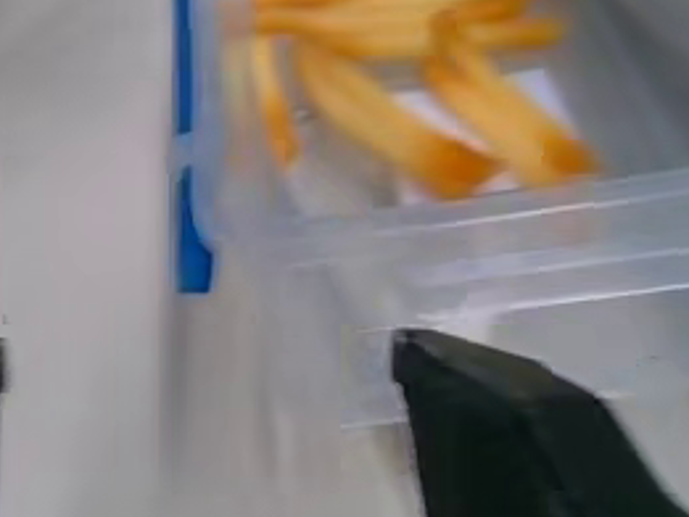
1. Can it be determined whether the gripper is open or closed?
No, too little is visible.
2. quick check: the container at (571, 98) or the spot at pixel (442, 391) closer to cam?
In this photo, of the container at (571, 98) and the spot at pixel (442, 391), the one closer to the camera is the spot at pixel (442, 391).
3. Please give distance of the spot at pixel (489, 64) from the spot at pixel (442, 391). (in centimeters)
Measured point to point, the spot at pixel (489, 64) and the spot at pixel (442, 391) are 24.8 centimetres apart.
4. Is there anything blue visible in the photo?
Yes, a blue strip is visible on the left side of the container.
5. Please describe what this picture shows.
A slightly blurred close-up shows a translucent plastic container holding yellow-orange pieces that resemble French fries, resting on a pale surface, with a dark gripper part in the lower right.
